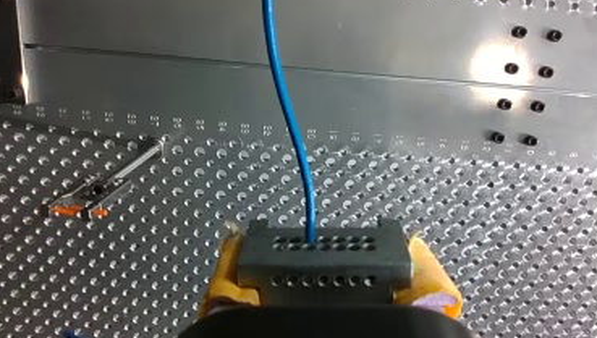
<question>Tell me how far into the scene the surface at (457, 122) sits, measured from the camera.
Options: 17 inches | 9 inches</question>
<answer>17 inches</answer>
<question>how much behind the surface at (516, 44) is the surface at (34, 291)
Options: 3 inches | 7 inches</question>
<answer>3 inches</answer>
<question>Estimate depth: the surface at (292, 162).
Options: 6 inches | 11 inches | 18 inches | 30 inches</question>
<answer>18 inches</answer>
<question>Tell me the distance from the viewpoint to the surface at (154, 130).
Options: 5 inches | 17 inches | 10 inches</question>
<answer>17 inches</answer>
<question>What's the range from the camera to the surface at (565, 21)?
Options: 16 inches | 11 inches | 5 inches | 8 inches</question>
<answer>16 inches</answer>
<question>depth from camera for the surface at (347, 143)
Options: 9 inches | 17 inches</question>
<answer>17 inches</answer>
